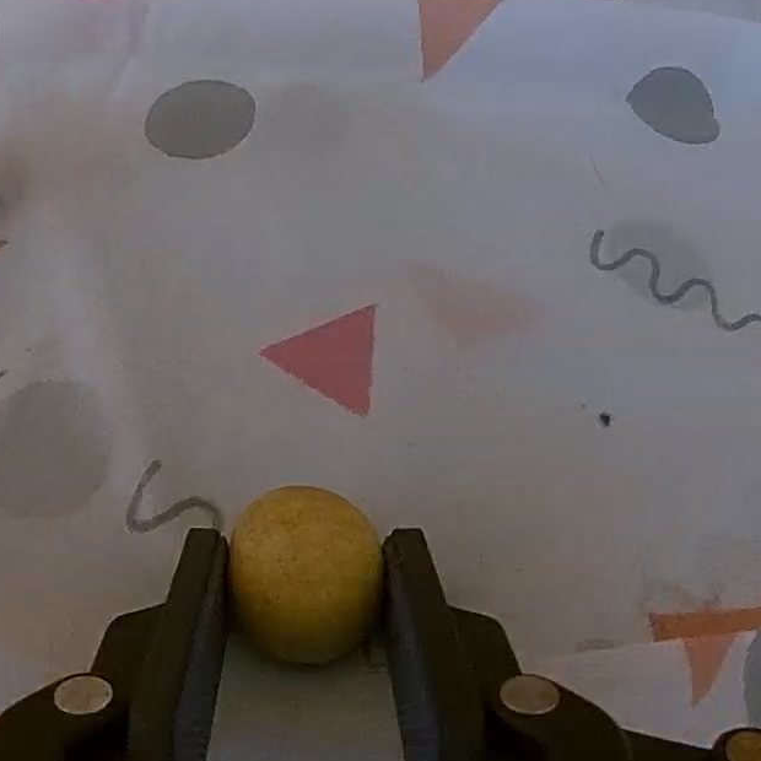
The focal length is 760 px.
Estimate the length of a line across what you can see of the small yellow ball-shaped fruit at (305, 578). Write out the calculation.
Actual size ≈ 2.9 cm
Edges: (305, 485), (305, 667)
Size in the image = 667 − 485 = 182 px
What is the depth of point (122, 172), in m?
0.192
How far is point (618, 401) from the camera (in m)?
0.147
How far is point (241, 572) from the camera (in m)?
0.112
